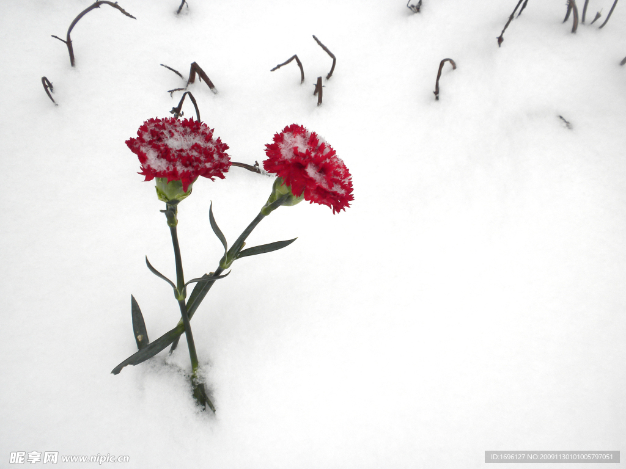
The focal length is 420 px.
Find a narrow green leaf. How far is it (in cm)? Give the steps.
Pixel: (151, 349)
Endpoints: (112, 373), (184, 328)
Apparent size = √((184 - 112)² + (373 - 328)²) = 85 px
Actual size ≈ 5.3 cm
Distance from the camera = focal length × actual size / apparent size = 420 × 5.3 / 85 = 26.2 cm
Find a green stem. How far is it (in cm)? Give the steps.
Pixel: (184, 314)
Endpoints: (167, 204), (203, 407)
Apparent size = √((203 - 167)² + (407 - 204)²) = 206 px
Actual size ≈ 13.2 cm
Distance from the camera = focal length × actual size / apparent size = 420 × 13.2 / 206 = 26.9 cm
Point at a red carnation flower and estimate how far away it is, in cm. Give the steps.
Pixel: (180, 151)
Endpoints: (126, 141), (230, 161)
Apparent size = √((230 - 126)² + (161 - 141)²) = 106 px
Actual size ≈ 5.5 cm
Distance from the camera = focal length × actual size / apparent size = 420 × 5.5 / 106 = 21.8 cm
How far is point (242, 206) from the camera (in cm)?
36.1
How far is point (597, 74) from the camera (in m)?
0.39
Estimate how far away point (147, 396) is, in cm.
29.0
